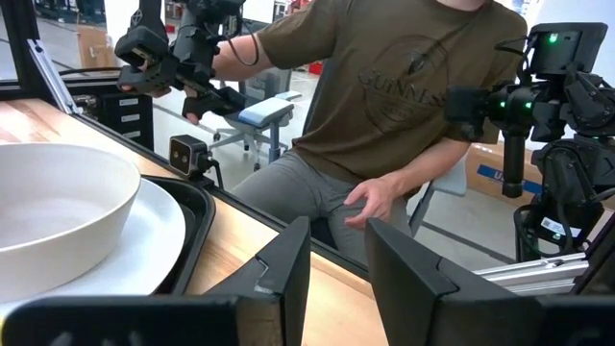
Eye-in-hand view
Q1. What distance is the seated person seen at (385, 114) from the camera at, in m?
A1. 0.588 metres

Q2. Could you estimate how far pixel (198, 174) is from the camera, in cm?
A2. 41.3 centimetres

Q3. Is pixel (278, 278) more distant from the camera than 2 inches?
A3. yes

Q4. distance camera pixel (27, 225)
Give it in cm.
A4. 27.9 centimetres

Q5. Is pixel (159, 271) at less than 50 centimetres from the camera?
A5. yes

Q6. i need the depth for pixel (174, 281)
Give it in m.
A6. 0.264 metres

